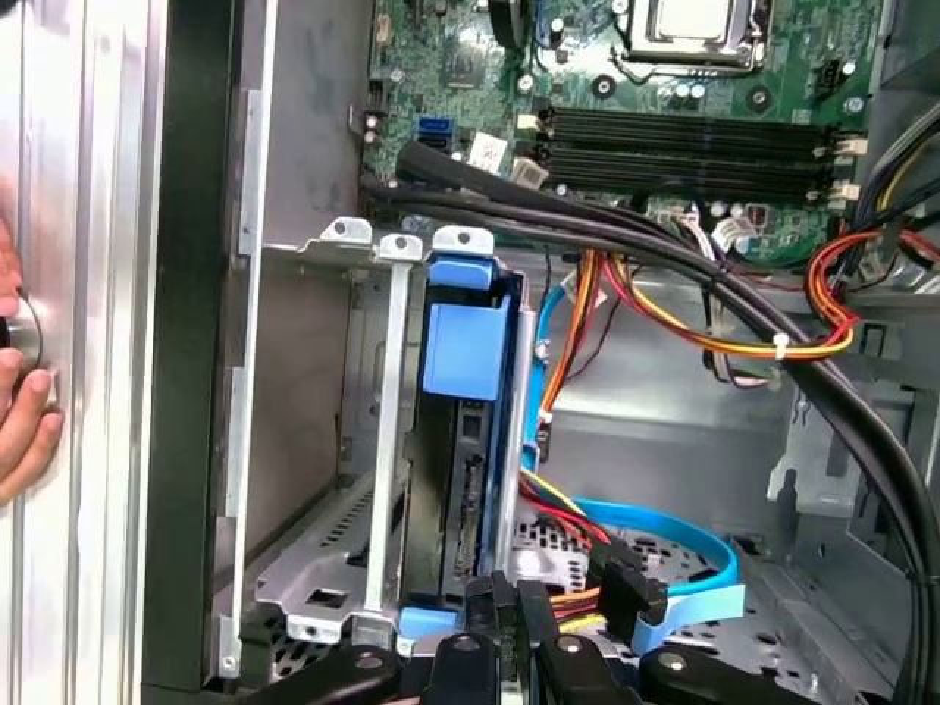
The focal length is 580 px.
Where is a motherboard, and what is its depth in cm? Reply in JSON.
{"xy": [716, 110], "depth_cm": 28.5}
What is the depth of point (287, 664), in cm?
17.5
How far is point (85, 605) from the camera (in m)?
0.371
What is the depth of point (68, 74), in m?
0.340
